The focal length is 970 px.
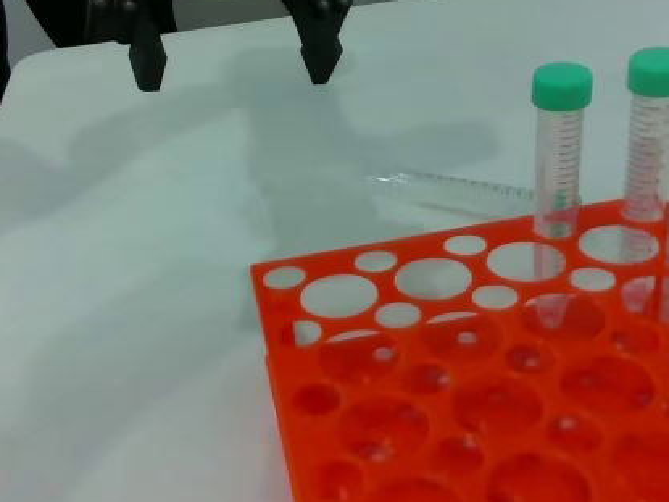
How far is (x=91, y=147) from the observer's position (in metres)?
0.63

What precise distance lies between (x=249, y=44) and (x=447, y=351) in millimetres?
453

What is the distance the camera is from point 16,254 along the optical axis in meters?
0.54

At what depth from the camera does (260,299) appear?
15.46 inches

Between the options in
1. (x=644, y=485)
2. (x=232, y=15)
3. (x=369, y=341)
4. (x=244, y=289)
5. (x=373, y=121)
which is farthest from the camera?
(x=232, y=15)

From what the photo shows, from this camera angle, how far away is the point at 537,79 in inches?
14.83

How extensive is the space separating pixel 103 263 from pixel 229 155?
5.01 inches

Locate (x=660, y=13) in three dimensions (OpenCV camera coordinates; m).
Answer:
(0.249, -0.182, 0.756)

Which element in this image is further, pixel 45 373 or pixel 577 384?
pixel 45 373

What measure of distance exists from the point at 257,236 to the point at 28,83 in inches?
11.59

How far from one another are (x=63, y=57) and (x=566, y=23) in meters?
0.39

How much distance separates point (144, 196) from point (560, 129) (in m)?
0.28

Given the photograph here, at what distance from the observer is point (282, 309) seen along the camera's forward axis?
0.39 meters

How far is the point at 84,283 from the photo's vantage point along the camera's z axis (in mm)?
508

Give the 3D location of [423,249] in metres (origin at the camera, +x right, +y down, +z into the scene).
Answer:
(0.037, -0.001, 0.413)

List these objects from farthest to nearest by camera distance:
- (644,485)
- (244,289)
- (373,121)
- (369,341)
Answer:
(373,121) → (244,289) → (369,341) → (644,485)

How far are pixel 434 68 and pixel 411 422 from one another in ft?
1.34

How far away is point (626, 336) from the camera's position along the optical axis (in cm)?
36.8

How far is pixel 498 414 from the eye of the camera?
1.135 ft

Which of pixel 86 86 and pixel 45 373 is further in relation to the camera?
pixel 86 86

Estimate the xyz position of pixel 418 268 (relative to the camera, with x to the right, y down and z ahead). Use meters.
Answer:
(0.037, 0.008, 0.434)

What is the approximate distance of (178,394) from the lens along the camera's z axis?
432mm

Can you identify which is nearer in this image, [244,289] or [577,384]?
[577,384]
